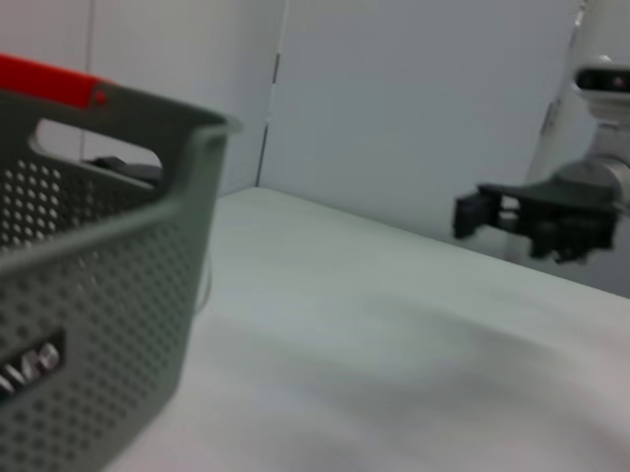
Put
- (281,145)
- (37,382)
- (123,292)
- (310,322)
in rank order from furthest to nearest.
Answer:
1. (281,145)
2. (310,322)
3. (123,292)
4. (37,382)

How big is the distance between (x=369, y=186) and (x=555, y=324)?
346 millimetres

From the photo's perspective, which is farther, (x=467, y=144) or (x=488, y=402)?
(x=467, y=144)

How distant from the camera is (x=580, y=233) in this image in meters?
0.398

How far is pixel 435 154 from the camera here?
854 millimetres

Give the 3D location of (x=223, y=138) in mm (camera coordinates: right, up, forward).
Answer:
(-47, 57, 335)

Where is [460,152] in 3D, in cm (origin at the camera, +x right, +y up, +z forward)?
(21.2, 12.2, 84.2)

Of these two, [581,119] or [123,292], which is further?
[581,119]

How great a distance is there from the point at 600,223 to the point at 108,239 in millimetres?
316

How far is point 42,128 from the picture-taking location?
1.790 feet

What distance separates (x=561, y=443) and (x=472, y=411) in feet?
0.217

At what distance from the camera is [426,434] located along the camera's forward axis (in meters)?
0.428

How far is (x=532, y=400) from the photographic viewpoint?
499 millimetres

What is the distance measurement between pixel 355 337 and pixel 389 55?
466 mm

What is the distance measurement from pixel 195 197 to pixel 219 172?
1.08 inches

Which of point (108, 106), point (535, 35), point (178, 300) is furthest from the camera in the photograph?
point (535, 35)

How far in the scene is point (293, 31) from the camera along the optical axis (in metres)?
0.887

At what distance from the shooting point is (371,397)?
0.459 meters

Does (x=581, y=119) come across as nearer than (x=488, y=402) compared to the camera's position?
No

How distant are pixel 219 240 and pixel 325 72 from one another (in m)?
0.330

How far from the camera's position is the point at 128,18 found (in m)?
0.594

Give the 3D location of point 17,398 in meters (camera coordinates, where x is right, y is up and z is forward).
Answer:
(-0.117, -0.064, 0.243)

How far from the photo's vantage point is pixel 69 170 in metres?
0.431
